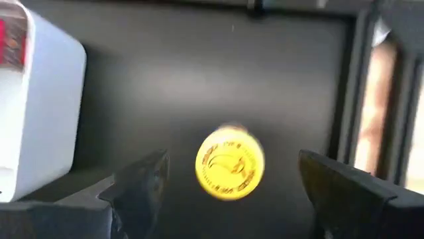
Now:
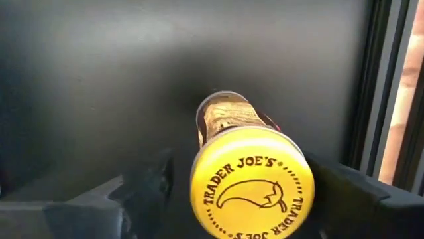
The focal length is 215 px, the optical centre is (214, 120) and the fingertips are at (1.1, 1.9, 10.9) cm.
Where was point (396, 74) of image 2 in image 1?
[357, 131]
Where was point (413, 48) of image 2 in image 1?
[372, 117]
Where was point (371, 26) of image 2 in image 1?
[341, 100]
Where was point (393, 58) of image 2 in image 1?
[352, 116]
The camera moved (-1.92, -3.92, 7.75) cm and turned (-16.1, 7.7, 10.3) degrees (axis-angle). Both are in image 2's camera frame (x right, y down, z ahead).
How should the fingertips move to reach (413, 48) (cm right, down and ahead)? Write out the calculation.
Same point in image 1: (372, 117)
Lens distortion: small
Corrected for the turn = (372, 117) rotated by (16.1, -7.7, -10.3) degrees = (331, 32)
Disparity in x = 331 - 413 = -82 px
Pixels from centre = 331 - 214 = 117 px
Depth = (focal length * move right - pixels from centre * move ahead) / disparity = (215 * (-1.92) - 117 * 7.75) / (-82) = (-412.8 - 906.75) / (-82) = -1319.55 / (-82) = 16.1 cm
Right of the camera ~ 15.1 cm
Down from the camera ~ -5.4 cm
Offset = (right, down, depth) - fingertips = (15.1, -5.4, 16.1) - (1.1, 1.9, 10.9) = (14.0, -7.3, 5.2) cm
Is that point where the fingertips would close? no
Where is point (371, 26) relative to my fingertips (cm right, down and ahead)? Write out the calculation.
Same point in image 1: (341, 100)
Lens distortion: small
Corrected for the turn = (341, 100) rotated by (16.1, -7.7, -10.3) degrees = (302, 19)
Disparity in x = 302 - 371 = -69 px
Pixels from centre = 302 - 214 = 88 px
Depth = (focal length * move right - pixels from centre * move ahead) / disparity = (215 * (-1.92) - 88 * 7.75) / (-69) = (-412.8 - 682) / (-69) = -1094.8 / (-69) = 15.9 cm
Right of the camera ~ 11.9 cm
Down from the camera ~ -7.0 cm
Offset = (right, down, depth) - fingertips = (11.9, -7.0, 15.9) - (1.1, 1.9, 10.9) = (10.8, -8.9, 5.0) cm
Is that point where the fingertips would close? no
